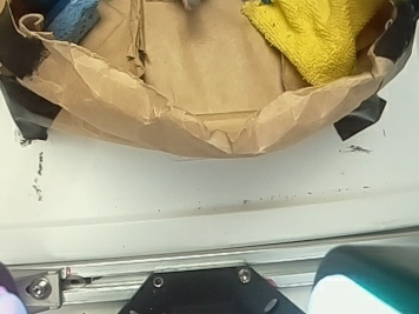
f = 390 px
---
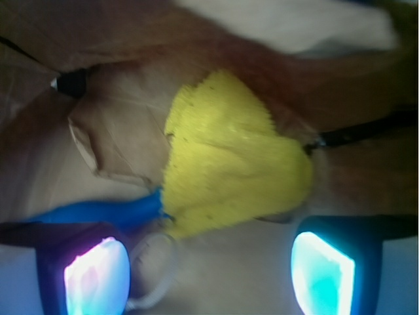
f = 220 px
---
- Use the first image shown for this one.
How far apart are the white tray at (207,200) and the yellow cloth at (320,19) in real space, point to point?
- Close to 14.4 cm.
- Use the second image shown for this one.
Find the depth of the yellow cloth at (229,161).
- Its depth is about 10.2 cm.
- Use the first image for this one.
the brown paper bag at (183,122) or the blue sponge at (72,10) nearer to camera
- The brown paper bag, by the look of it.
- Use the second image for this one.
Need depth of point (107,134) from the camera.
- Roughly 13.0 cm from the viewpoint.
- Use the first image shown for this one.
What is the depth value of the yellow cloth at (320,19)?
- I'd say 26.1 cm.
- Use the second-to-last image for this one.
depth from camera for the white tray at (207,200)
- It's 28.3 cm away.
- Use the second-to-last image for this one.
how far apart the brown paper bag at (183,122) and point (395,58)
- About 9.8 cm.
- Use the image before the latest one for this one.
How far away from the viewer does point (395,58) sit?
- I'd say 17.8 cm.
